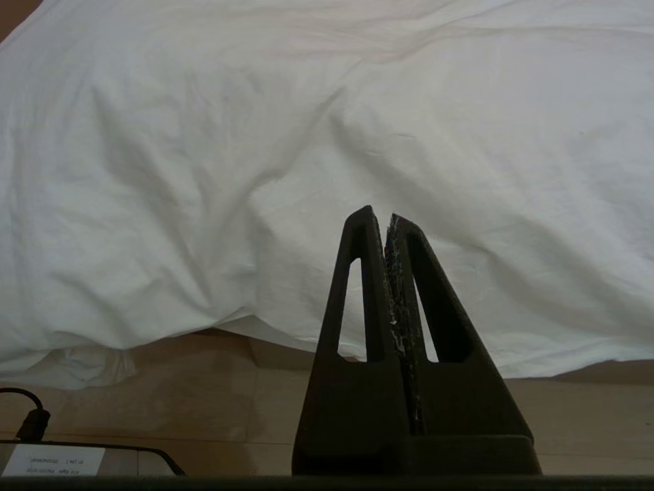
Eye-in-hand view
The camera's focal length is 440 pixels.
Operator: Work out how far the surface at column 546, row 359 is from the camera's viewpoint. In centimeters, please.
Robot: 38.8
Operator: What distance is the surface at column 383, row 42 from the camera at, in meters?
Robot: 0.348
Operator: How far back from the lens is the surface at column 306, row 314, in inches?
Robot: 14.0
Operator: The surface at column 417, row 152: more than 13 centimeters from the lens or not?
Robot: yep
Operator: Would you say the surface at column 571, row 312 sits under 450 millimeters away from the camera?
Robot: yep
